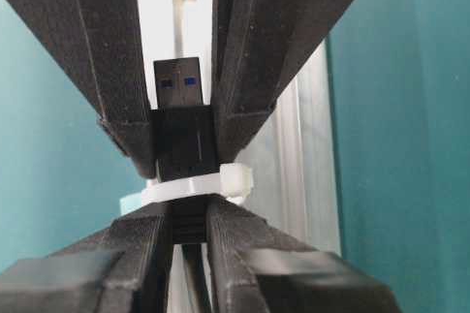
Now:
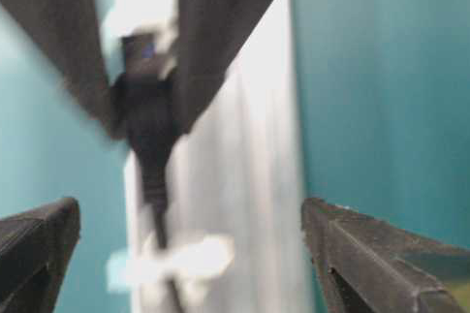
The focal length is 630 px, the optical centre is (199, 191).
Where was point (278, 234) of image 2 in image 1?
[305, 133]
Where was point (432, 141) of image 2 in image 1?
out of view
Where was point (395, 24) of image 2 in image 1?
out of view
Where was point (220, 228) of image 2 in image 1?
hidden
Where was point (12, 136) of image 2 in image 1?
[13, 23]
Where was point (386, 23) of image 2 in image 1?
out of view
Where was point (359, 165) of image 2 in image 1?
[393, 68]
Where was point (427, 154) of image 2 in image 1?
[468, 59]
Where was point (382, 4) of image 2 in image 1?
out of view
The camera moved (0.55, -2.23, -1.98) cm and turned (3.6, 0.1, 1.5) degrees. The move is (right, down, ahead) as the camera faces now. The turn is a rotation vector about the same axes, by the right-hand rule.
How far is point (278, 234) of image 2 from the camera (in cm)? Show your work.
In image 1: (305, 133)
Lens distortion: small
Without the rotation = (305, 133) rotated by (-3.6, -0.1, -1.5) degrees = (302, 170)
Parallax in y = 170 - 234 = -64 px
Pixels from centre = 170 - 191 = -21 px
Depth = (focal length · move down - pixels from centre · move ahead) / parallax = (630 · (-2.23) - (-21) · (-1.98)) / (-64) = (-1404.9 - 41.58) / (-64) = -1446.48 / (-64) = 22.6 cm
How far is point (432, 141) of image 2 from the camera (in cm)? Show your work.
In image 1: out of view, so can't triangulate
Depth ≈ 26.1 cm
